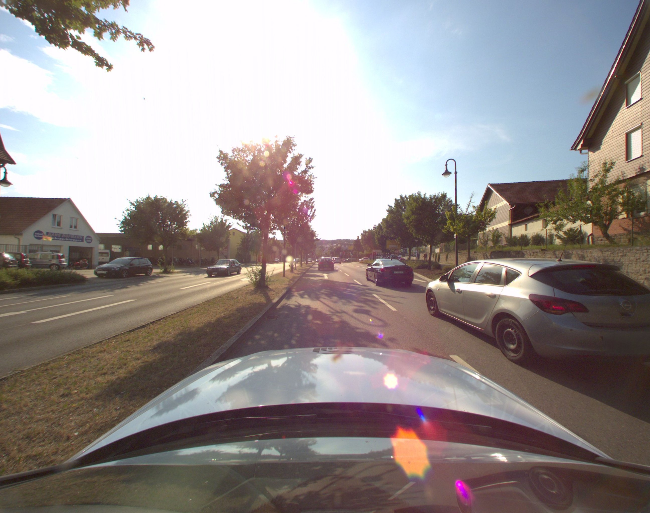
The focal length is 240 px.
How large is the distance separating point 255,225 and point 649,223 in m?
19.4

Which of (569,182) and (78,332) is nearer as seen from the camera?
(78,332)

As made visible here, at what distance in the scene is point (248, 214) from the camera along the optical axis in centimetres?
1006

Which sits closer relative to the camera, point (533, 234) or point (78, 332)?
point (78, 332)

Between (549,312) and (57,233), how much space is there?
3947 centimetres

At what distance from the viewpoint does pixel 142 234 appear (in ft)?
67.1

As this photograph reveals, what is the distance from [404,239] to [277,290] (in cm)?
2566

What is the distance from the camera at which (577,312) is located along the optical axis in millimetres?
2742

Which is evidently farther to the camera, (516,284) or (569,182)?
(569,182)

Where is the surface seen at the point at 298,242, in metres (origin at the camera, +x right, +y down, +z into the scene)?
(-3.29, -1.35, 25.59)

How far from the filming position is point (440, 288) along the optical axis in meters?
5.57

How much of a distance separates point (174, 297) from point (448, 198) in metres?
21.3

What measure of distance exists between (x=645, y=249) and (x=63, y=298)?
75.4 ft

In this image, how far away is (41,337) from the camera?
186 inches

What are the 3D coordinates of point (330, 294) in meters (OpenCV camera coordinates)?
(0.03, 1.59, 9.85)

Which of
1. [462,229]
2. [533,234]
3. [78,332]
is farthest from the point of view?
[533,234]

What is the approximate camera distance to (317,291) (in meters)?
10.6

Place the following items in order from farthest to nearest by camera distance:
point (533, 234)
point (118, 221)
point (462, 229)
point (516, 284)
point (533, 234), point (118, 221), point (462, 229), point (516, 284)

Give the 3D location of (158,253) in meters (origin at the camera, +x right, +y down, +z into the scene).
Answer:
(-35.57, -0.42, 50.71)

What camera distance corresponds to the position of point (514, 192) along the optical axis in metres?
28.9

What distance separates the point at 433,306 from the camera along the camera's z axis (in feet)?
19.8

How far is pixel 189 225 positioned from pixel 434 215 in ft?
79.3

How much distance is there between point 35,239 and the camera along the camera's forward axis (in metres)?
24.0
